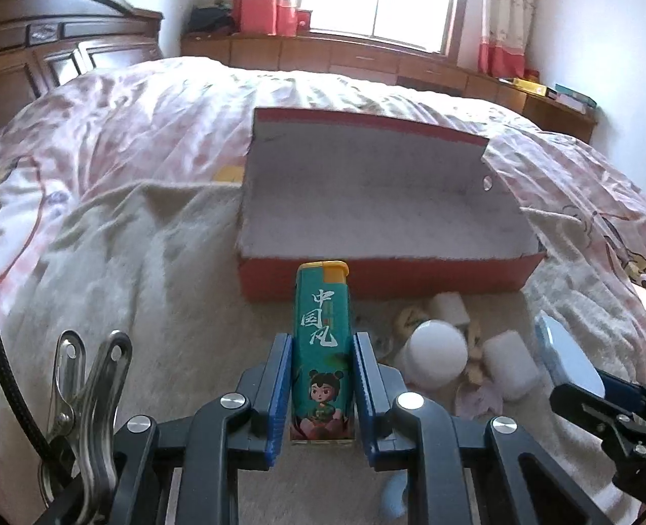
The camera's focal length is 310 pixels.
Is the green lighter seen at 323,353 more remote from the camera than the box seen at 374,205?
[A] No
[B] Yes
A
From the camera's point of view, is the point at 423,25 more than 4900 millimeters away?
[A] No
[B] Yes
A
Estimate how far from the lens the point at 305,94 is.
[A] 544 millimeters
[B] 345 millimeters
A
